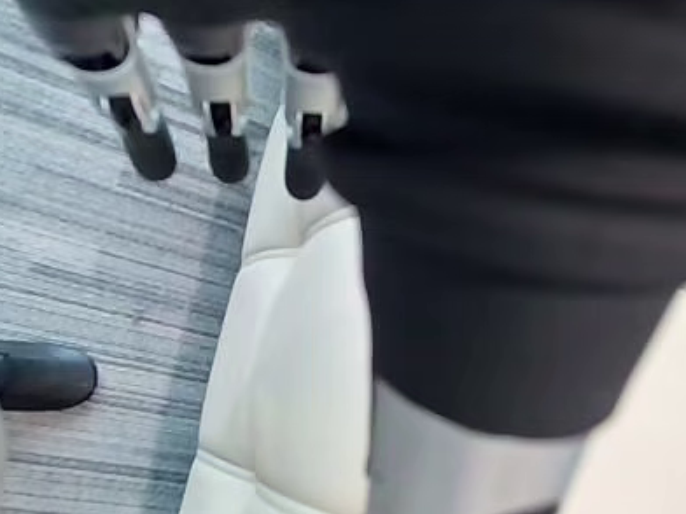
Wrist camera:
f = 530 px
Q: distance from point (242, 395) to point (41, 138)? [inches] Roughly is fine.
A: around 15 inches
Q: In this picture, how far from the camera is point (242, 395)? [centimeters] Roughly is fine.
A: around 40 centimeters
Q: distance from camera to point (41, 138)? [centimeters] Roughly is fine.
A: around 56 centimeters
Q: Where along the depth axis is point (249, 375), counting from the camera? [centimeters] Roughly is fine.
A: around 40 centimeters
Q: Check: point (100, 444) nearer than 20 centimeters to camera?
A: no
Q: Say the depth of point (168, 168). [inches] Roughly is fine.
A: around 7 inches
